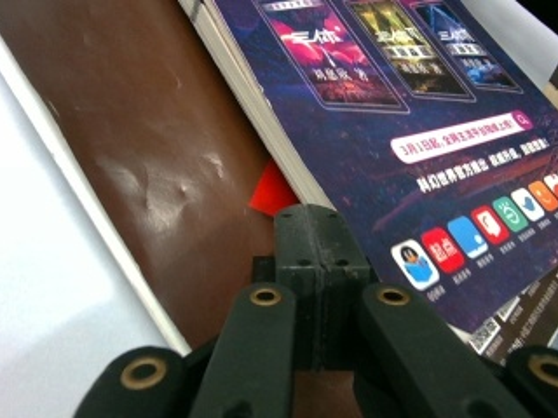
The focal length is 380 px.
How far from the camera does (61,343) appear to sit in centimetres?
8.7

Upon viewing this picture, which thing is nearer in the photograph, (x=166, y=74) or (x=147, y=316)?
(x=147, y=316)

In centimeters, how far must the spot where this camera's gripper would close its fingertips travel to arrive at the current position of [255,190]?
2.2

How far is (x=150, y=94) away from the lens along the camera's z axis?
12.4cm

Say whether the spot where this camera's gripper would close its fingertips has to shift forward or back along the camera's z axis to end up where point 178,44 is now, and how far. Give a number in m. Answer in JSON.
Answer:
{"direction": "forward", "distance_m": 0.025}

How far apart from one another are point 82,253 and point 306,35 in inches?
4.44

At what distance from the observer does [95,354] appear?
89 millimetres

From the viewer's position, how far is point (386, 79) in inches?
6.29

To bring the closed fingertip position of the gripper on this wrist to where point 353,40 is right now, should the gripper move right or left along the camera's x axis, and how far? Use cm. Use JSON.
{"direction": "right", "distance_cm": 2.3}

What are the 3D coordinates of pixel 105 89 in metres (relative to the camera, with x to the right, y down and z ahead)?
(-0.055, -0.038, 0.118)

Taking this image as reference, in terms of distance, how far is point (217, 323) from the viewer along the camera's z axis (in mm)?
98

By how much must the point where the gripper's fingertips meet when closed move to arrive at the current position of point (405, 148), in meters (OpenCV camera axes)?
(0.036, -0.029, 0.021)

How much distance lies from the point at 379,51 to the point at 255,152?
3.22 inches

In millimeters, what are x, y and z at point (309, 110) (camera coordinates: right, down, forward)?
(10, -32, 123)

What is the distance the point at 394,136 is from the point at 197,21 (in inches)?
3.30

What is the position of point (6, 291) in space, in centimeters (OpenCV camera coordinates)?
(-6.4, 1.9, 8.7)

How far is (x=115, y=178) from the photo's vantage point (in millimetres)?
107

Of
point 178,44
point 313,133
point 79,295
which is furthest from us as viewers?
point 178,44

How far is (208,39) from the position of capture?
0.138 metres

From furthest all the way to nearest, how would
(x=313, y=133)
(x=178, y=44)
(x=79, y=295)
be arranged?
(x=178, y=44) > (x=313, y=133) > (x=79, y=295)

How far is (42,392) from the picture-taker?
0.082 meters

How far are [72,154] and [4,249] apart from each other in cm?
3.0

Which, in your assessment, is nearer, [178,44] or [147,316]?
[147,316]

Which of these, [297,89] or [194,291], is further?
[297,89]

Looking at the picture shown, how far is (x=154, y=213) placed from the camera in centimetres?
10.7
